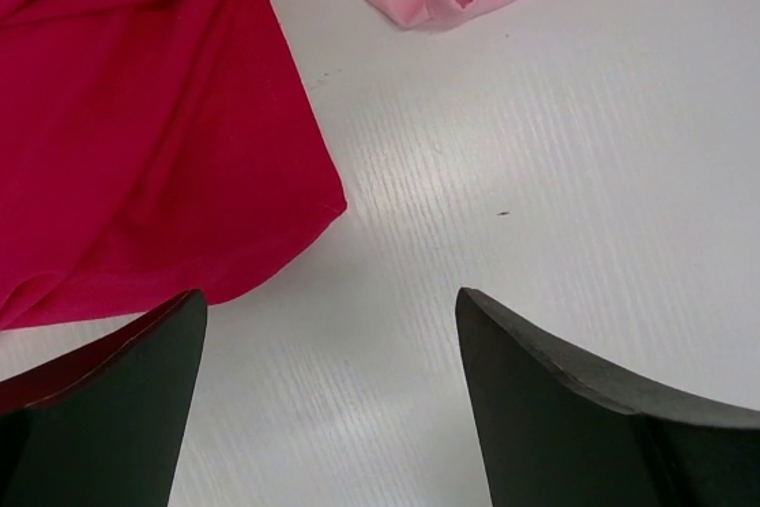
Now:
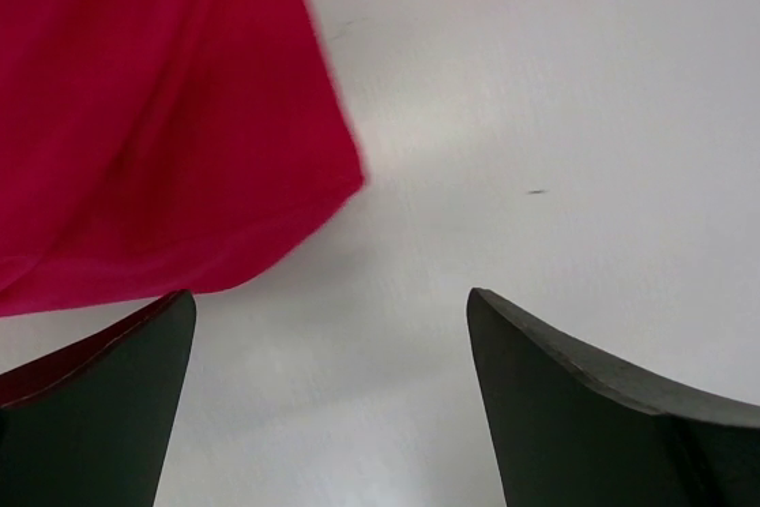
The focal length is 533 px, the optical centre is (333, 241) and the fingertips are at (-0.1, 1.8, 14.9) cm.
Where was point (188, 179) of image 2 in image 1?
[195, 206]
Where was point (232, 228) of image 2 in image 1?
[232, 246]
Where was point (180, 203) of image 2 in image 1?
[188, 226]
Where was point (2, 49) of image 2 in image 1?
[44, 108]
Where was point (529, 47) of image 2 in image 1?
[486, 86]
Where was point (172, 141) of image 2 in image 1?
[180, 175]
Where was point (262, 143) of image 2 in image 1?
[256, 175]
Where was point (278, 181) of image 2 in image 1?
[270, 207]
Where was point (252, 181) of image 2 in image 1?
[248, 206]
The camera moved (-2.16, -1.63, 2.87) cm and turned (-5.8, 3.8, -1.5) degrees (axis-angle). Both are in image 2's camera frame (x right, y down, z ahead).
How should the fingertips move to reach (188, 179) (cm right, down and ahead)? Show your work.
In image 1: (195, 206)
Lens distortion: small
Without the rotation = (195, 206) rotated by (5.8, -3.8, 1.5) degrees = (156, 146)
Disparity in y = 146 − 179 = -33 px
Pixels from centre = 146 − 241 = -95 px
Depth = (focal length × move down − pixels from centre × move ahead) / disparity = (533 × (-1.63) − (-95) × 2.87) / (-33) = (-868.79 − (-272.65)) / (-33) = -596.14 / (-33) = 18.1 cm
Right of the camera = (x − centre x) × depth / focal length = (188 − 333) × 18.1 / 533 = -4.9 cm
Down from the camera = (y − centre y) × depth / focal length = (179 − 241) × 18.1 / 533 = -2.1 cm
Offset = (right, down, depth) − fingertips = (-4.9, -2.1, 18.1) − (-0.1, 1.8, 14.9) = (-4.8, -3.9, 3.2) cm
If I closed now, would that point be between the fingertips? no
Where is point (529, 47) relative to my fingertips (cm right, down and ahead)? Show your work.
In image 1: (486, 86)
Lens distortion: small
Without the rotation = (486, 86) rotated by (5.8, -3.8, 1.5) degrees = (458, 32)
Disparity in x = 458 − 529 = -71 px
Pixels from centre = 458 − 333 = 125 px
Depth = (focal length × move right − pixels from centre × move ahead) / disparity = (533 × (-2.16) − 125 × 2.87) / (-71) = (-1151.28 − 358.75) / (-71) = -1510.03 / (-71) = 21.3 cm
Right of the camera = (x − centre x) × depth / focal length = (529 − 333) × 21.3 / 533 = 7.8 cm
Down from the camera = (y − centre y) × depth / focal length = (47 − 241) × 21.3 / 533 = -7.8 cm
Offset = (right, down, depth) − fingertips = (7.8, -7.8, 21.3) − (-0.1, 1.8, 14.9) = (7.9, -9.6, 6.4) cm
If I closed now, would that point be between the fingertips? no
